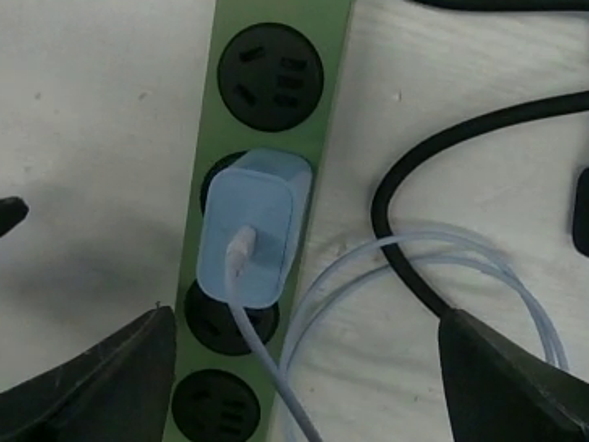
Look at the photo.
What depth does the camera see the socket at pixel (269,12) at? No need to be exact. -> I'd estimate 22 cm.
Need the closer of point (442,59) and point (8,360) to the camera. -> Looks like point (442,59).
Please report the distance between the lens and point (529,156). No need to be exact. -> It's 25 cm away.
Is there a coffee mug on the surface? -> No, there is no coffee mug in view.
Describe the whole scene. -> A green power strip with round black sockets lies on a pale surface, with a light blue charger plugged into it and a thin pale cable attached. A thick black cable curves across the surface to the right. Dark gripper fingers reach in from the bottom corners.
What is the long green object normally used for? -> It is a power strip, used to supply electricity to several plugged-in devices.
I'm wondering how far the socket at pixel (269,12) is from point (442,59). No need to be exact. -> My estimate is 7 cm.
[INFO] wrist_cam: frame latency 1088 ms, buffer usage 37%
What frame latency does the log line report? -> 1088 ms
